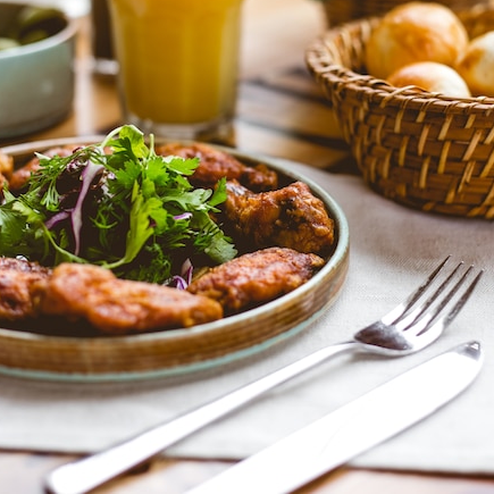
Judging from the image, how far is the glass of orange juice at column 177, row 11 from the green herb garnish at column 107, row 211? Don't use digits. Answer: Nine inches
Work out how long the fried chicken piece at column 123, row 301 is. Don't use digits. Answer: Three inches
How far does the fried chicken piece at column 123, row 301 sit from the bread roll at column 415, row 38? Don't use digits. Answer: Eleven inches
